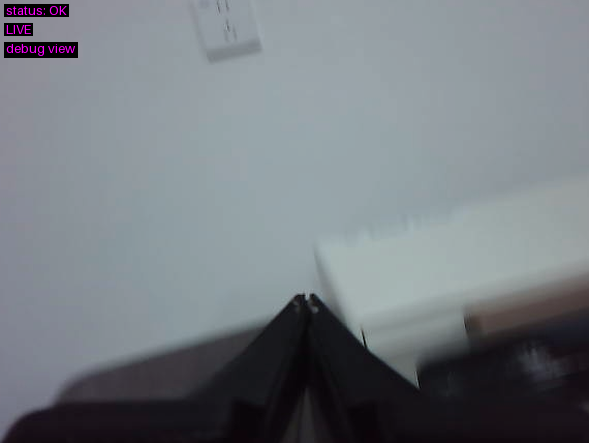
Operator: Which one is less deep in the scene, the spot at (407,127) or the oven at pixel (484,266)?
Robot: oven at pixel (484,266)
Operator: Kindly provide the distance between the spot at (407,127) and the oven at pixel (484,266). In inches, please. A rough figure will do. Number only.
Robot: 16
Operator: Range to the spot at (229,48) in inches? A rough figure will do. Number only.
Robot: 26
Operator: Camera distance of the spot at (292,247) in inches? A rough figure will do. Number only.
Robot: 30
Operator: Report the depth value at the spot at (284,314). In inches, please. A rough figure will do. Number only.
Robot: 5
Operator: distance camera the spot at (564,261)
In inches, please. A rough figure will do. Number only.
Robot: 14
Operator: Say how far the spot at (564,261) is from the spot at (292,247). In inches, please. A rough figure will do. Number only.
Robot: 18
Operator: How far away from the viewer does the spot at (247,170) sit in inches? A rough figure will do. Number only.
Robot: 28
